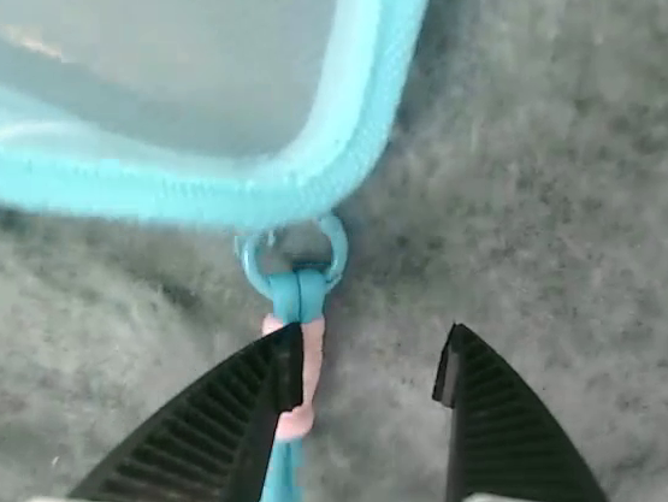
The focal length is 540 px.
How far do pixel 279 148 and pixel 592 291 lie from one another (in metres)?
0.081

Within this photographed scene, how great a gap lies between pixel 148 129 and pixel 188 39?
20mm

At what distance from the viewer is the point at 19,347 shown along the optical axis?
0.137 meters

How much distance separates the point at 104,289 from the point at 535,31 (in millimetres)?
110

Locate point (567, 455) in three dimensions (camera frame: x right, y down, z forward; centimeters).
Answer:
(3.8, 3.4, 8.9)

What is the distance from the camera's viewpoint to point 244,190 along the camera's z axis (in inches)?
4.33

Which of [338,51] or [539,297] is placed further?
[539,297]

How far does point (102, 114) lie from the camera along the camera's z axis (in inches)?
4.48

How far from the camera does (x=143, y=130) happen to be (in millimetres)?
115

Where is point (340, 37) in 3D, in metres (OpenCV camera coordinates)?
(0.001, -0.042, 0.106)

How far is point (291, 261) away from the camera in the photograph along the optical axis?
0.127 metres

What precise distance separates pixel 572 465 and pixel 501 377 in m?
0.024

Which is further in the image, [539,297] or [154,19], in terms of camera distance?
[539,297]

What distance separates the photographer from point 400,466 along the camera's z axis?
0.151 m

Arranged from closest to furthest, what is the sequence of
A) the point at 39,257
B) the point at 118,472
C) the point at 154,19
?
the point at 118,472
the point at 154,19
the point at 39,257

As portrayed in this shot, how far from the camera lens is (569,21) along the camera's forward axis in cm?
10.5

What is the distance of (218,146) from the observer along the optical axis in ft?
0.381
